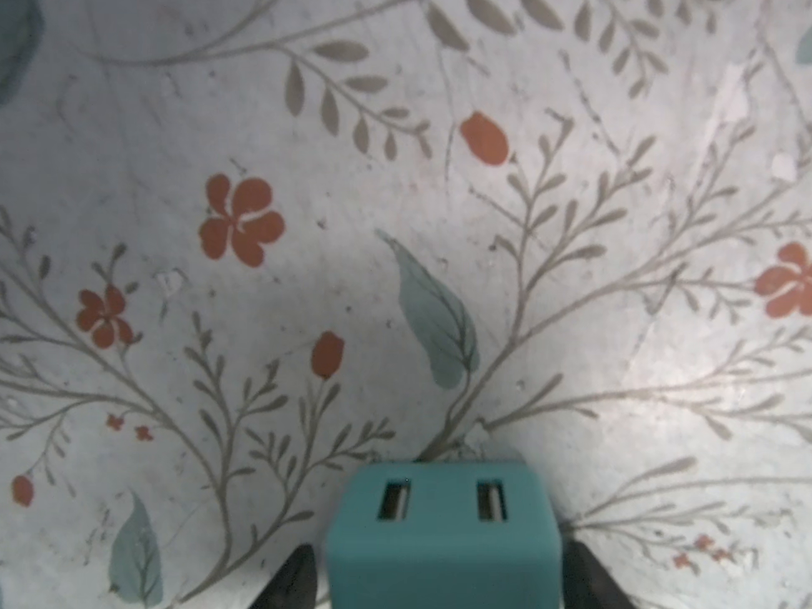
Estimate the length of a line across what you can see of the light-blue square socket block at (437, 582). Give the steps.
True span: about 3.8 cm
Endpoints: (330, 582), (561, 582)
Span in pixels = 561 - 330 = 231 px
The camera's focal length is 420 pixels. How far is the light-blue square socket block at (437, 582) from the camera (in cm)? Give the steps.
Distance = focal length * true span / span in pixels = 420 * 3.8 / 231 = 6.9 cm
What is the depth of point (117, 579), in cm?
10.6
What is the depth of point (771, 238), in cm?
7.6
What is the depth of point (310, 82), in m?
0.07
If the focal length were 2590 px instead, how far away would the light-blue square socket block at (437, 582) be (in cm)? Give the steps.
Distance = focal length * true span / span in pixels = 2590 * 3.8 / 231 = 42.6 cm
